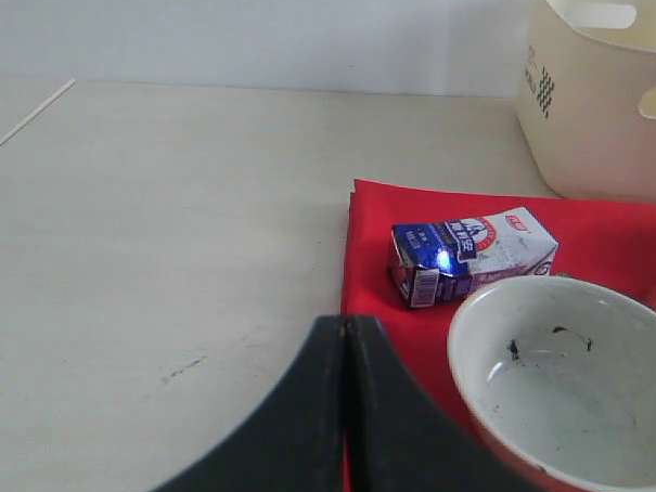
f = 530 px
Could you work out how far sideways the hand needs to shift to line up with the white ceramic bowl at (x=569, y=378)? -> 5.0 inches right
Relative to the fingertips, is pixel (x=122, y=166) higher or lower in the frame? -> higher
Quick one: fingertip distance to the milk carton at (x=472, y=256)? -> 9.4 inches
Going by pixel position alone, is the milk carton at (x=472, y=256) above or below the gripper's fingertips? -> above
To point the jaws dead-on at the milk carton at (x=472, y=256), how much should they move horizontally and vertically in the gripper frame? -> 3.2 inches right / 3.0 inches down
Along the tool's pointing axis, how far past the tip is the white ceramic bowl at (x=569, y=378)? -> 6.1 inches
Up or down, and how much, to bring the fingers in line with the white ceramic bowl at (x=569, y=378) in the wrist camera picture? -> 5.0 inches down
